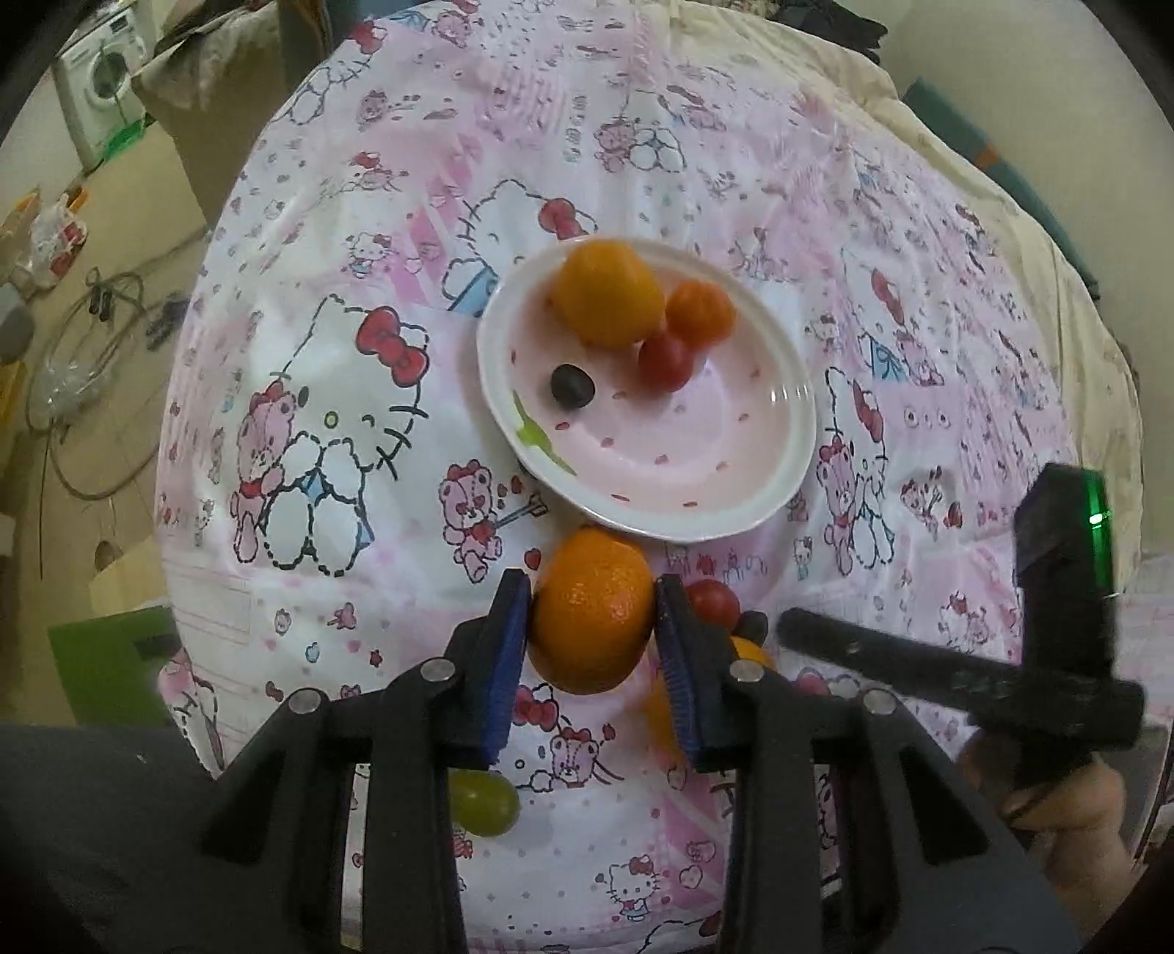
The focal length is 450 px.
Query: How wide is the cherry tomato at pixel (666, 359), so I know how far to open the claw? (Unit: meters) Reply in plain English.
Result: Best guess: 0.032 m.
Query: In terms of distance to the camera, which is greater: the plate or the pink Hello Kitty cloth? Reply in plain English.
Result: The plate is further.
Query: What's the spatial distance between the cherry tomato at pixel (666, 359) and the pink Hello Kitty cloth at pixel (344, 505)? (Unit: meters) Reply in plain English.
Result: I get 0.180 m.
